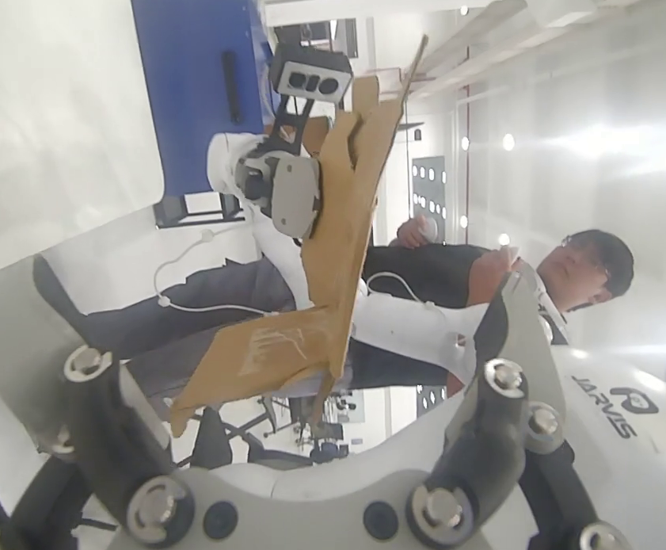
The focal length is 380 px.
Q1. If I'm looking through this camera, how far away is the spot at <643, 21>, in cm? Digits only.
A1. 454.0

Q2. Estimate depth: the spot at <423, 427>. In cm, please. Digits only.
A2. 41.0

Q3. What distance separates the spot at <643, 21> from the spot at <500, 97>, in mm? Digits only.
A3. 2495

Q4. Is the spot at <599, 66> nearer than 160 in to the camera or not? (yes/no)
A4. No

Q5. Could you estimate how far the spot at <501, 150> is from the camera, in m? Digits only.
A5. 6.922

